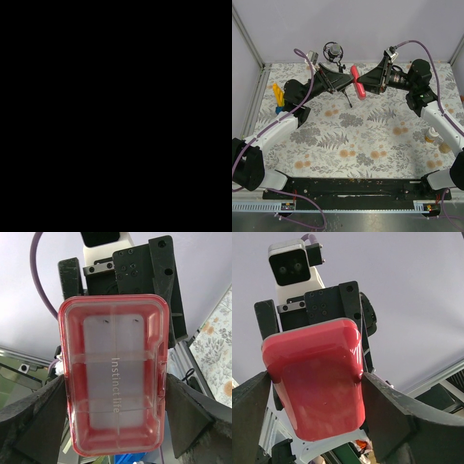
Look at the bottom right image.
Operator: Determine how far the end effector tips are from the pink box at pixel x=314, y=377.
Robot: 0.5 centimetres
